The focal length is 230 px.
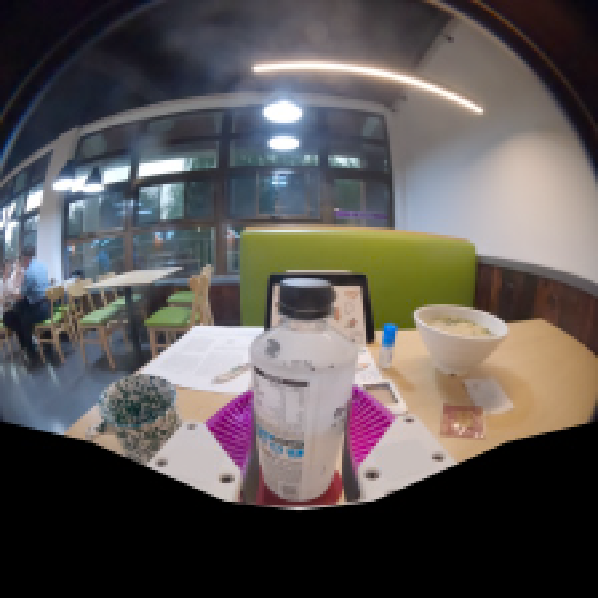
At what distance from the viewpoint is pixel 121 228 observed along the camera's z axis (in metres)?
2.394

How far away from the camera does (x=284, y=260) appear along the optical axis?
3.588 ft

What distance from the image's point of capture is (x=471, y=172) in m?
1.073

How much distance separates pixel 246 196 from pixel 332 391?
2.926m

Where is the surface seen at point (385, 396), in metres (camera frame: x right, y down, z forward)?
(0.125, 0.144, 0.303)

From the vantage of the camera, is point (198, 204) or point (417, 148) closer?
point (417, 148)

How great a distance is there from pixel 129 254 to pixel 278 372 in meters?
3.425

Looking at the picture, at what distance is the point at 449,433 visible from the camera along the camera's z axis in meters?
0.207

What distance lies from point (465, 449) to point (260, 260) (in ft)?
3.517

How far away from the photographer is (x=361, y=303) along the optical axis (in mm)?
552

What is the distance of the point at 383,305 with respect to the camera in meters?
1.097

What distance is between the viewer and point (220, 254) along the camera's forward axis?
2.769 meters

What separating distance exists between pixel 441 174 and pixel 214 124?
2.790 m

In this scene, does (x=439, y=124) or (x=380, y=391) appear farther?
(x=439, y=124)

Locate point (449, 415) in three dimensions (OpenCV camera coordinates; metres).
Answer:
(0.208, 0.164, 0.243)

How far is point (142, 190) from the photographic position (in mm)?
2391

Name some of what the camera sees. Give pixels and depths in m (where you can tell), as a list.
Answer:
- small leafy plant (137, 407): 0.176 m
- table (548, 375)
- white bowl (460, 332)
- person (20, 289)
- clear plastic bottle (303, 396)
- flat brownish packet (457, 407): 0.255 m

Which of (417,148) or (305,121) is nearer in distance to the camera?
(417,148)
